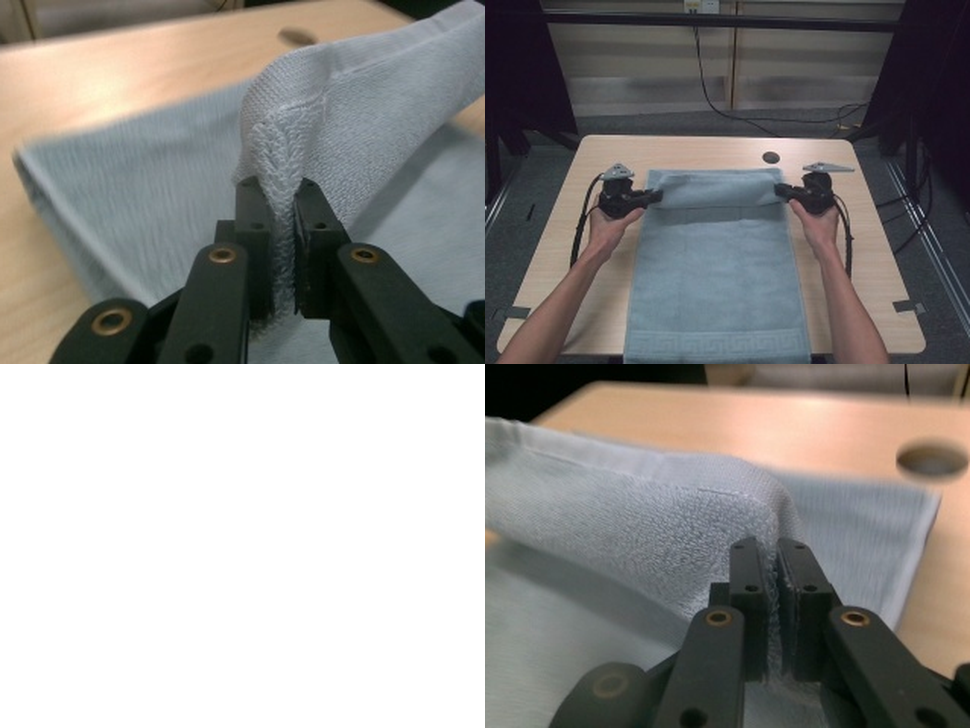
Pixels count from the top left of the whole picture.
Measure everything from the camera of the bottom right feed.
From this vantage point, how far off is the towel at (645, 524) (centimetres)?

13.6

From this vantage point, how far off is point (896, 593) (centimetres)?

18.3

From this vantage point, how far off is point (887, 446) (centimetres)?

28.2

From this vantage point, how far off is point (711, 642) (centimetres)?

6.3

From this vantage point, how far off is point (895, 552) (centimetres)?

19.5

